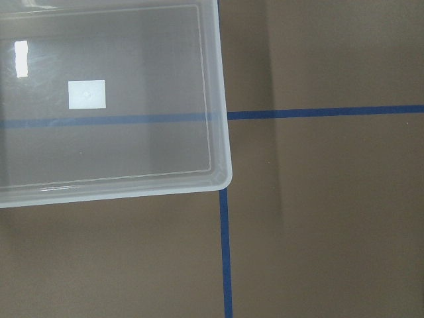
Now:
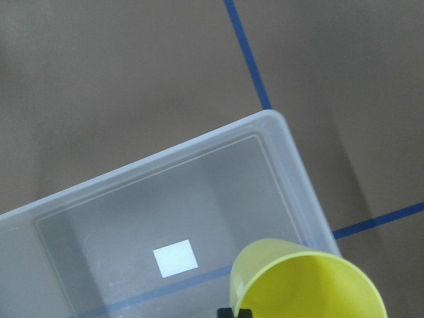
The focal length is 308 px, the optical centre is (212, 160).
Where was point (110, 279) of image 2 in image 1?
[18, 96]
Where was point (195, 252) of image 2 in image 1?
[106, 94]
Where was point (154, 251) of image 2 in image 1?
[69, 82]
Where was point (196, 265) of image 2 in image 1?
[103, 106]
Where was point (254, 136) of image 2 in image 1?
[195, 7]
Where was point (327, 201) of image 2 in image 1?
[240, 84]
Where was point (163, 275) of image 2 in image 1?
[70, 107]
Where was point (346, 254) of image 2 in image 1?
[242, 136]
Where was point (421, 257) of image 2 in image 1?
[307, 157]
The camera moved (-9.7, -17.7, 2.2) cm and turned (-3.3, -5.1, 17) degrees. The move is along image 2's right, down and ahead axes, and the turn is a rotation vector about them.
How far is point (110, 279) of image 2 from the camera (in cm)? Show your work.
Same point in image 1: (18, 96)
Lens distortion: small
Corrected for the turn = (18, 96) rotated by (3.3, 5.1, -17) degrees = (41, 135)
Shift in y = 135 - 279 = -144 px
Pixels from centre = 135 - 160 = -25 px
Depth = (focal length × move down - pixels from centre × move ahead) / shift = (308 × (-17.7) - (-25) × 2.2) / (-144) = (-5451.6 - (-55)) / (-144) = -5396.6 / (-144) = 37.5 cm
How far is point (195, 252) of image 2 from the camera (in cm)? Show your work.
Same point in image 1: (106, 94)
Lens distortion: small
Corrected for the turn = (106, 94) rotated by (3.3, 5.1, -17) degrees = (118, 107)
Shift in y = 107 - 252 = -145 px
Pixels from centre = 107 - 160 = -53 px
Depth = (focal length × move down - pixels from centre × move ahead) / shift = (308 × (-17.7) - (-53) × 2.2) / (-145) = (-5451.6 - (-116.6)) / (-145) = -5335 / (-145) = 36.8 cm
